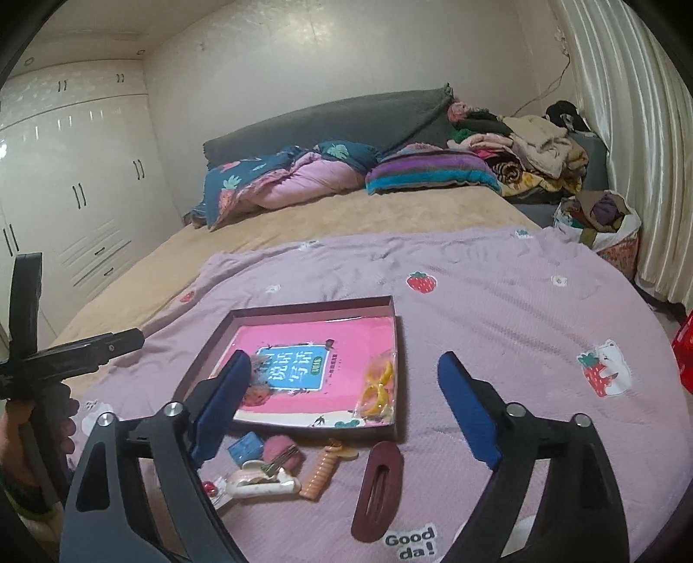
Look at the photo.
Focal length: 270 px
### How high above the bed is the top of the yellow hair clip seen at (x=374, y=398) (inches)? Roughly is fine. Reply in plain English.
Its top is 1 inch up.

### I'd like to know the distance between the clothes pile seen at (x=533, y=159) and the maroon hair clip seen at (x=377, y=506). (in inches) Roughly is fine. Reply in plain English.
About 70 inches apart.

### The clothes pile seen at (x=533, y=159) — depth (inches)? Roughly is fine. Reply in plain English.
It's roughly 46 inches from the lens.

